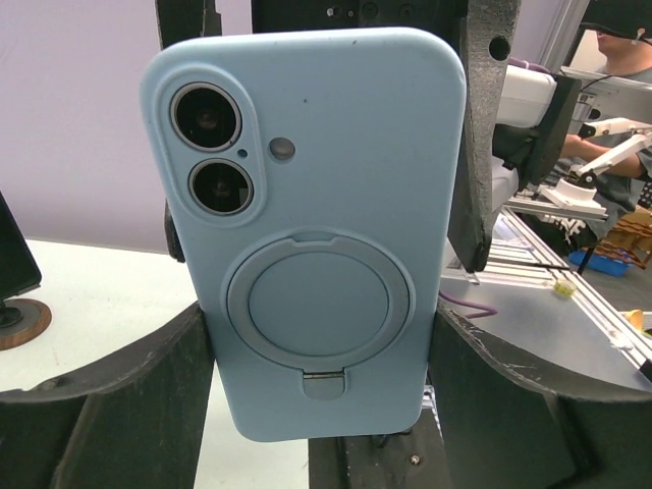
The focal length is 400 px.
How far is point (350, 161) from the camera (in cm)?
9.9
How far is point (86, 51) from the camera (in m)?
0.594
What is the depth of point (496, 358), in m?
0.085
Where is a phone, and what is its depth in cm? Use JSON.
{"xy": [307, 147], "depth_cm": 9.7}
